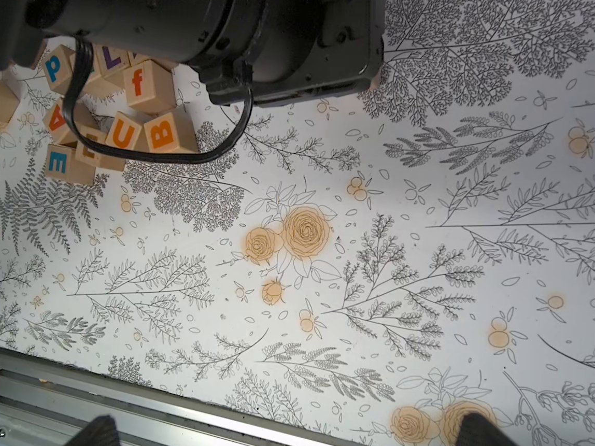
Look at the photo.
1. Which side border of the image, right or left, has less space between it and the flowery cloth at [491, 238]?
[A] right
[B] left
[A] right
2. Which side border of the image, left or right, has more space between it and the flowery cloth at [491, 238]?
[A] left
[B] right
[A] left
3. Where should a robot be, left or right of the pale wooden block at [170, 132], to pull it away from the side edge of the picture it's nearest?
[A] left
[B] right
[B] right
